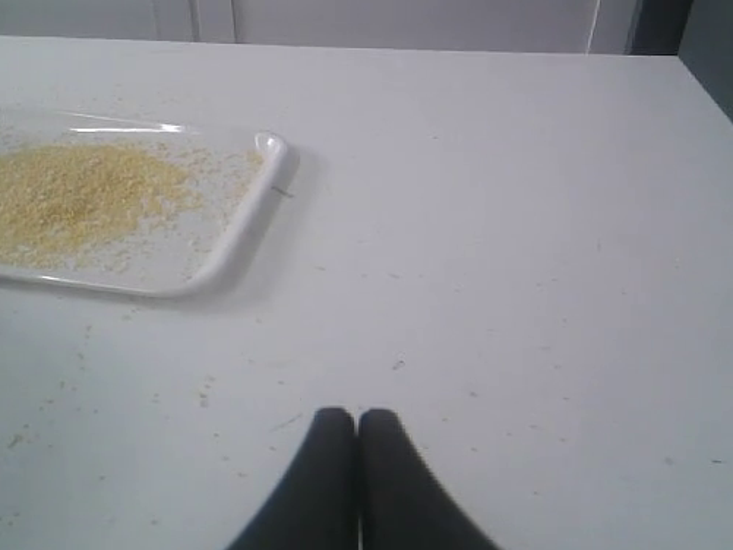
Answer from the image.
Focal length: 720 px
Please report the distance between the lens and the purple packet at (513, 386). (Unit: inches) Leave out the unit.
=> No purple packet in this image
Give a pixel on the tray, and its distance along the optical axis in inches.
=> (237, 223), 17.1 inches
